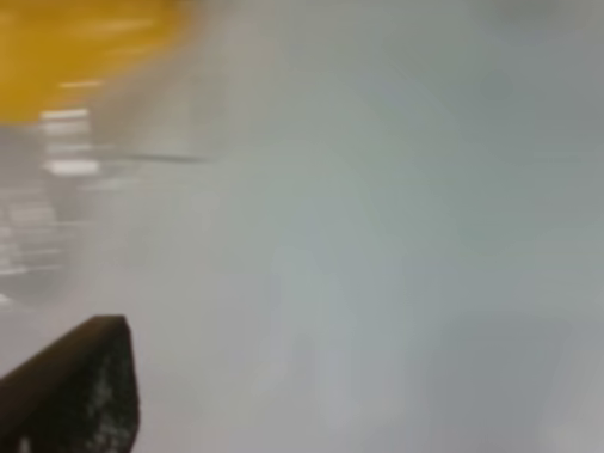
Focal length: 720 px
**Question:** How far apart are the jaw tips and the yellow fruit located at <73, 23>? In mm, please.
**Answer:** 177

